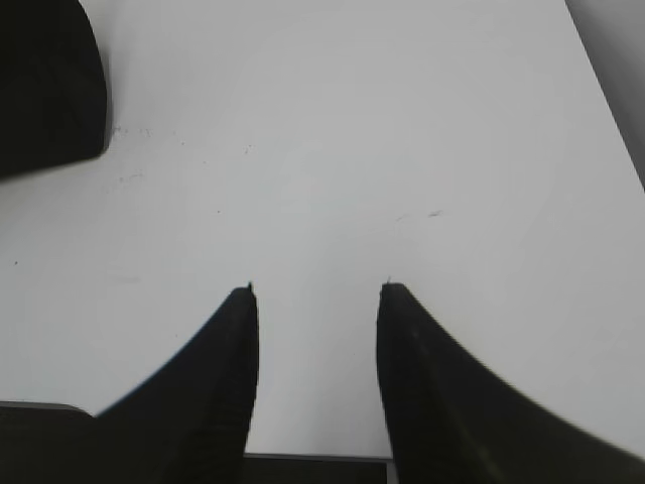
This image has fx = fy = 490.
If I'm looking through this camera, how far away is the bag at <45, 82>? Answer in centimeters. Round it.
The range from the camera to the bag at <45, 82> is 33cm.
Where along the depth axis is point <475, 116>, counting from the camera? Answer in centimeters. Round it.
Seen from the camera, point <475, 116> lies at a depth of 41cm.
How far off is point <499, 58> from whoever took this picture? Answer in centimeters. Round it.
The depth of point <499, 58> is 44cm.
Point <112, 27> and the bag at <45, 82>: distance? Answer in centimeters. Round it.
Measured in 3D, the distance from point <112, 27> to the bag at <45, 82> is 16cm.
Can you tell how far point <269, 97> is from the camera? Answer in centimeters. Round it.
The distance between the lens and point <269, 97> is 42cm.
